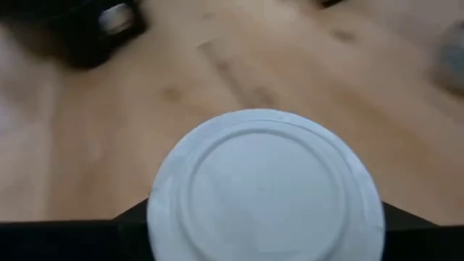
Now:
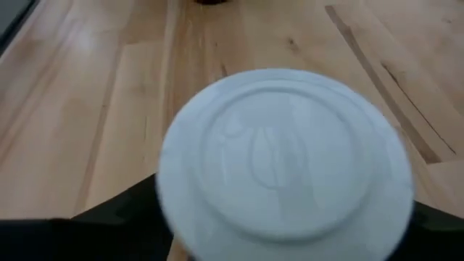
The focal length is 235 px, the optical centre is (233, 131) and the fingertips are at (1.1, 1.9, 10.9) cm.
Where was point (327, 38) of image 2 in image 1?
[204, 78]
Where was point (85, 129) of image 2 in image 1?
out of view
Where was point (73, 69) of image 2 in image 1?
out of view
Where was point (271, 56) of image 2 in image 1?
[152, 112]
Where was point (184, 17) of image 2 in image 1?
[61, 95]
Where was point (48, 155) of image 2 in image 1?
out of view
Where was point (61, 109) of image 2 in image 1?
out of view
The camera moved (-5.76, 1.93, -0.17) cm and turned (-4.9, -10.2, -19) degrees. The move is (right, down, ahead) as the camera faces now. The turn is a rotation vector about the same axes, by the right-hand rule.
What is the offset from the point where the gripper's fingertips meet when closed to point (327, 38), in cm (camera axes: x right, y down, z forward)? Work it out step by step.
Match in image 1: (204, 78)
Lens distortion: small
Without the rotation = (204, 78) rotated by (4.9, 10.2, 19) degrees = (268, 57)
Parallax in x = 268 - 327 = -59 px
Pixels from centre = 268 - 233 = 35 px
Depth = (focal length * move right - pixels from centre * move ahead) / parallax = (235 * (-5.76) - 35 * (-0.17)) / (-59) = (-1353.6 - (-5.95)) / (-59) = -1347.65 / (-59) = 22.8 cm
Right of the camera ~ 9.2 cm
Down from the camera ~ -9.1 cm
Offset = (right, down, depth) - fingertips = (9.2, -9.1, 22.8) - (1.1, 1.9, 10.9) = (8.1, -11.0, 11.9) cm
Between the fingers? no
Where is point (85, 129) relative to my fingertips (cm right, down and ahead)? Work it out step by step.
Match in image 1: out of view, so can't triangulate
Depth by eye ~ 18.9 cm
Right of the camera = (x - centre x) * depth / focal length = (85 - 233) * 18.9 / 235 = -11.9 cm
Down from the camera = (y - centre y) * depth / focal length = (129 - 131) * 18.9 / 235 = -0.2 cm
Offset = (right, down, depth) - fingertips = (-11.9, -0.2, 18.9) - (1.1, 1.9, 10.9) = (-13.0, -2.1, 8.0) cm
Between the fingers? no
